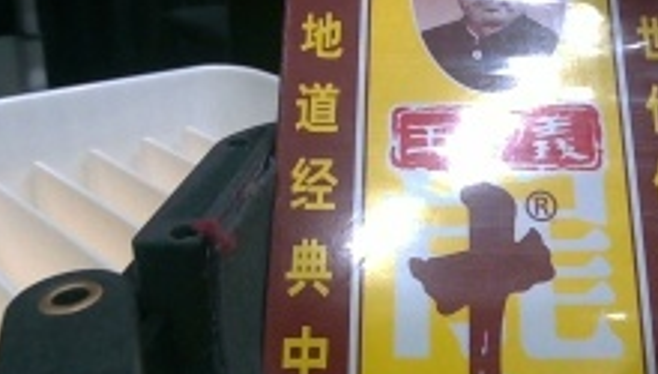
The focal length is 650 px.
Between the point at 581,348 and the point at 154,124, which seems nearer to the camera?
the point at 581,348

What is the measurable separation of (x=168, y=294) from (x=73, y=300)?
0.010 metres

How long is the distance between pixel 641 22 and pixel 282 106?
1.88 inches

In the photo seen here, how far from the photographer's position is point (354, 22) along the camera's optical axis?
0.084 meters

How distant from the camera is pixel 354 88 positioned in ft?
0.268

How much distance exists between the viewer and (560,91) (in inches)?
3.05

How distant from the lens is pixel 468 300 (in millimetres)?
72

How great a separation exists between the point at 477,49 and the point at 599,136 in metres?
0.019

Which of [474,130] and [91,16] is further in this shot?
[91,16]

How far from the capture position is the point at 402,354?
0.072 metres

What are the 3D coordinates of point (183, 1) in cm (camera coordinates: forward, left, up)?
(213.6, 45.5, 59.6)

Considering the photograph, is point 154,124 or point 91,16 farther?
point 91,16

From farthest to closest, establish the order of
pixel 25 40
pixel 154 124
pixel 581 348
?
pixel 25 40 > pixel 154 124 > pixel 581 348

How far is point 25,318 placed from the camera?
0.216ft

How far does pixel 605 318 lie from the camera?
6.9cm

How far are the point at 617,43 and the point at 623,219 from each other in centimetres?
2.3

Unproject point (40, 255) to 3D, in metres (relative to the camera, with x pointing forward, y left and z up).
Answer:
(0.272, 0.110, -0.026)

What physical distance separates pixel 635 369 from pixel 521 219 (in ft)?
0.067

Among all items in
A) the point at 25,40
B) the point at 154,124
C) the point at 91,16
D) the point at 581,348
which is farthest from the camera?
the point at 91,16

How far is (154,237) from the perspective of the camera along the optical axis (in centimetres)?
6.6

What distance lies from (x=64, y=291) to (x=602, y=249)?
2.25 inches

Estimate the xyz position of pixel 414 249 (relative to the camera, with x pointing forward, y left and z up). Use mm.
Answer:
(75, -10, -7)

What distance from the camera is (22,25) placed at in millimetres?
1748
